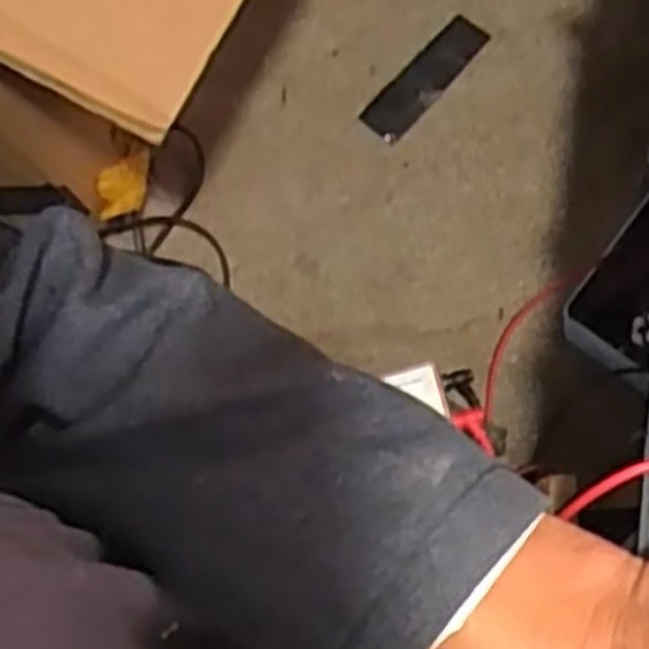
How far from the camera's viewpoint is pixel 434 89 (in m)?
0.770

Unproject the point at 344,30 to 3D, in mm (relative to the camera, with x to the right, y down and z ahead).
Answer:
(18, -226, 796)

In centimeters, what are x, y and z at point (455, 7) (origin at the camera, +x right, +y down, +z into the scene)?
(10.2, -24.4, 77.9)

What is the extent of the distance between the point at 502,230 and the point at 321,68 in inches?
7.52

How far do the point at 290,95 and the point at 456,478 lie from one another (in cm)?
53.2

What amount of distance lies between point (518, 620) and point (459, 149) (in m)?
0.513

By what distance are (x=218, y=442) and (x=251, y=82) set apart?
1.728 ft

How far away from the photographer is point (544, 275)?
2.336 feet

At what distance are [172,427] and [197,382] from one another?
16 mm

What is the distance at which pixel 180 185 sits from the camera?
2.578 feet

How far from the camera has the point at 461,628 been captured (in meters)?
0.287

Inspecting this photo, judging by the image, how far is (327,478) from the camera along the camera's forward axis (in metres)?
0.308

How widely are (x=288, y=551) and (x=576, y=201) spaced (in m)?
0.485

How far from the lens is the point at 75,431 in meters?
0.325

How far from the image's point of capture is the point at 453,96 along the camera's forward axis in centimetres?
76.1

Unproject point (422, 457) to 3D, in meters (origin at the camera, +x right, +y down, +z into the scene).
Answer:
(0.031, 0.041, 0.313)

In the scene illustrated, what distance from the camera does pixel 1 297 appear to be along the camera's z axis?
0.332 metres

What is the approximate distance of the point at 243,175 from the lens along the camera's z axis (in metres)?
0.777
